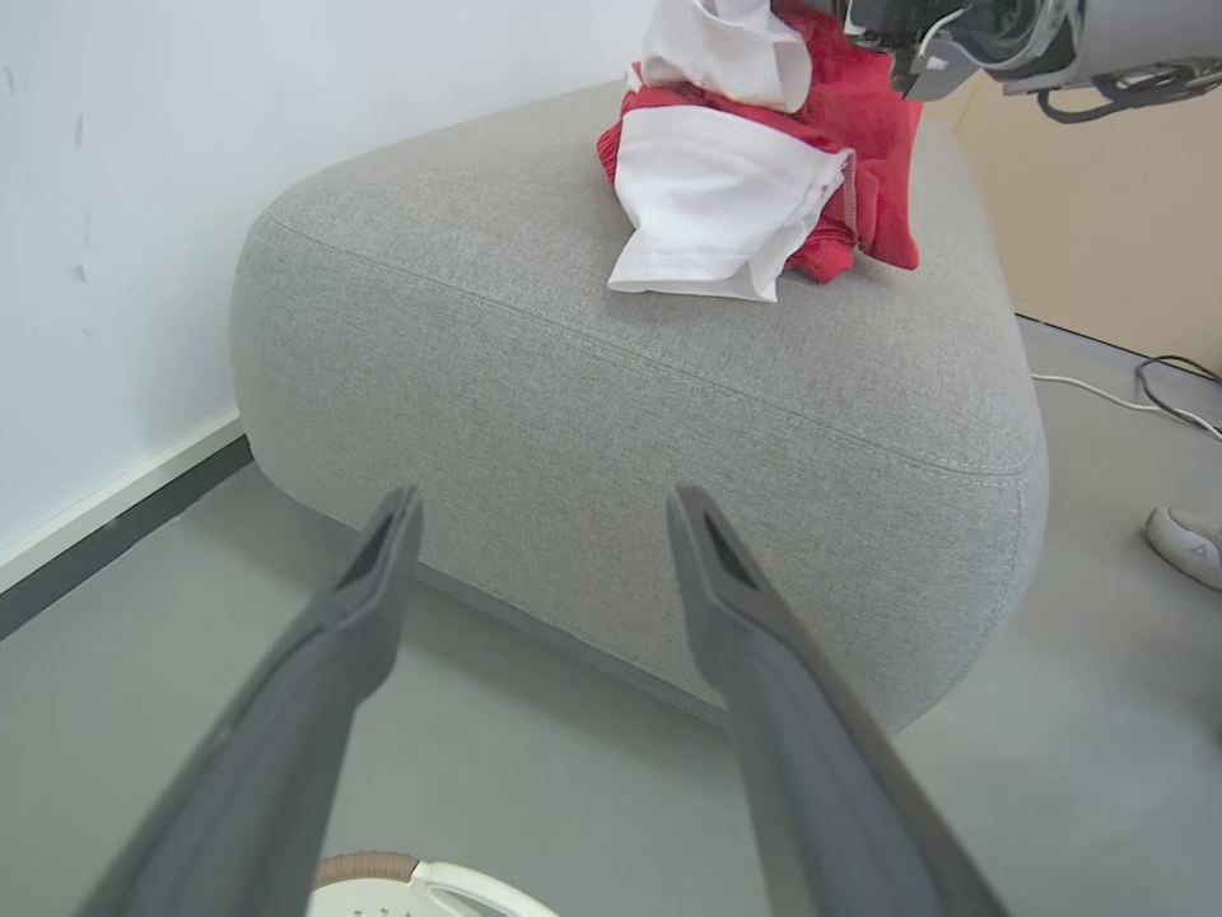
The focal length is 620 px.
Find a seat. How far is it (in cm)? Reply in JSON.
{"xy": [616, 420], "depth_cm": 34.3}
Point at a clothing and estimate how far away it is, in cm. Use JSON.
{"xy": [732, 192], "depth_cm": 31.3}
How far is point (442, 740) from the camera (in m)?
0.475
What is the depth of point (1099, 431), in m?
0.966
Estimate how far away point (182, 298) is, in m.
0.512
